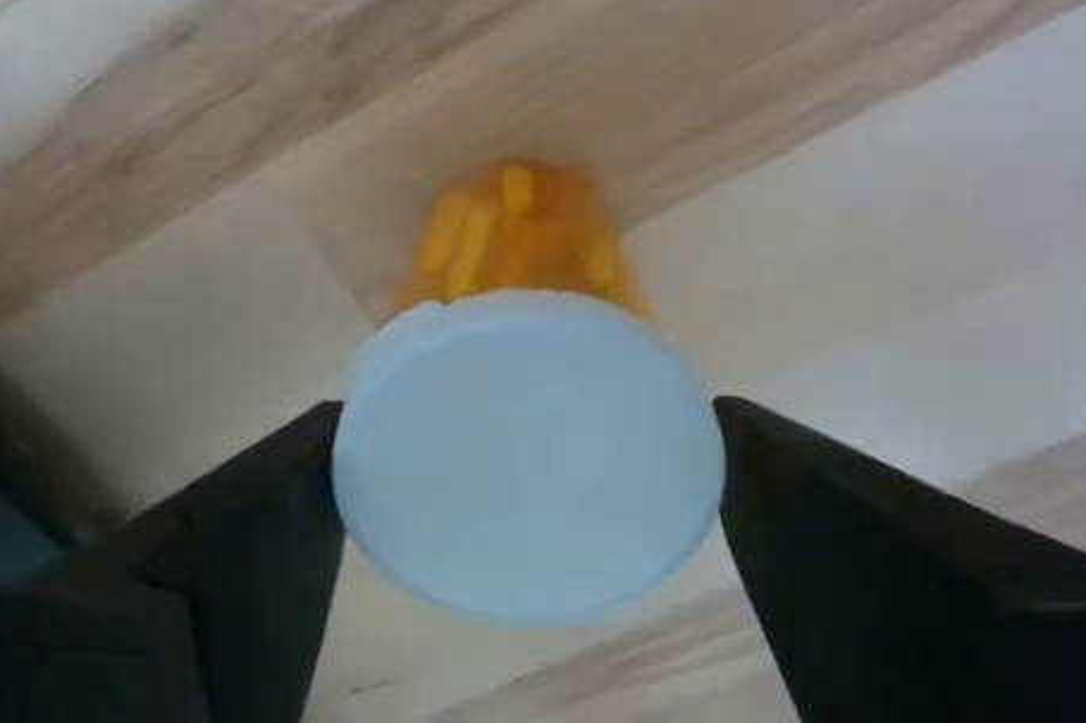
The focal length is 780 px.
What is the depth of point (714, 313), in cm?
14.7
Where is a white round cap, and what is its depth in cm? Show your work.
Location: (528, 445)
Endpoints: (335, 458), (722, 458)
Span in pixels = 722 - 335 = 387 px
Actual span ≈ 4.4 cm
Depth = focal length · actual span / span in pixels = 780 · 4.4 / 387 = 8.9 cm
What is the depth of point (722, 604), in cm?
18.3
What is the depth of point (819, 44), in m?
0.124
